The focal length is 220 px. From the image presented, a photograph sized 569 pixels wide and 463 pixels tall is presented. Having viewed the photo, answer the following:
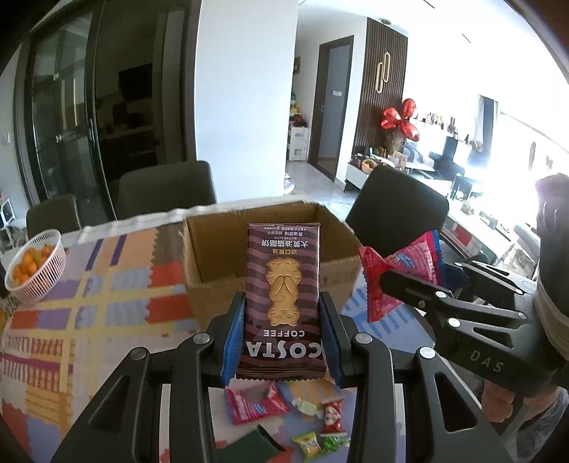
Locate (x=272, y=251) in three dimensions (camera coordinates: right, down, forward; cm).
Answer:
(-0.5, 0.5, 12.5)

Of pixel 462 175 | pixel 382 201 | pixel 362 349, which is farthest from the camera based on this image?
pixel 462 175

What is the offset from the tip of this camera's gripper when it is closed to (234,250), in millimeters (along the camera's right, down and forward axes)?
(-82, -21, 246)

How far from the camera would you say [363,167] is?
214.0cm

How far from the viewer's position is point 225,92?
1036 millimetres

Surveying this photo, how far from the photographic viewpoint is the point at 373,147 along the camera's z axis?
235.8 cm

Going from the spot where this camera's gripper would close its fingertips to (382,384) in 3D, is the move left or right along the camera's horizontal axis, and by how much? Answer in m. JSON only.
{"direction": "right", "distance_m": 0.032}

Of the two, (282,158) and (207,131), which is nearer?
(207,131)

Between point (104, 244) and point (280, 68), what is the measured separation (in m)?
1.305

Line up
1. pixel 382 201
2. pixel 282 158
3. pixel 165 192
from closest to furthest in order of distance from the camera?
pixel 165 192 → pixel 382 201 → pixel 282 158

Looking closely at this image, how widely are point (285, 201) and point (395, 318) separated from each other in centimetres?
49.5

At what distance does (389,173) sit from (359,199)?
0.169m

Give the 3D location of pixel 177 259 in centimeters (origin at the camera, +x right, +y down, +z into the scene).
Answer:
(-23.5, 3.9, 45.4)

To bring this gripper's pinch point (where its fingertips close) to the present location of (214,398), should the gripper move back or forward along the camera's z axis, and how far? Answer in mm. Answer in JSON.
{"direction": "forward", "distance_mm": 107}

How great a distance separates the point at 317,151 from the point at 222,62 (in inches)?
109.22

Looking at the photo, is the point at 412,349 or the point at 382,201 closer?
the point at 412,349

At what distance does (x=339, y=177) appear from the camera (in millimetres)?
2736

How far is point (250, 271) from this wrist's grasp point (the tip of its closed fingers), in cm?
2.7

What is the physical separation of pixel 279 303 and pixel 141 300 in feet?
1.223

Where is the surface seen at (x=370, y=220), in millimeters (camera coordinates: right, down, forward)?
(356, -88, 821)

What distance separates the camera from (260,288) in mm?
115

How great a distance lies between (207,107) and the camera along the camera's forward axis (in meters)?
1.054

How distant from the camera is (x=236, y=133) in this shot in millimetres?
1217

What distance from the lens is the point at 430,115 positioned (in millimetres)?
2175

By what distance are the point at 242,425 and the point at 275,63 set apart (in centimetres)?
154.6

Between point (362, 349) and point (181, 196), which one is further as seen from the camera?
point (181, 196)

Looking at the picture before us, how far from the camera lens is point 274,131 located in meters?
1.290
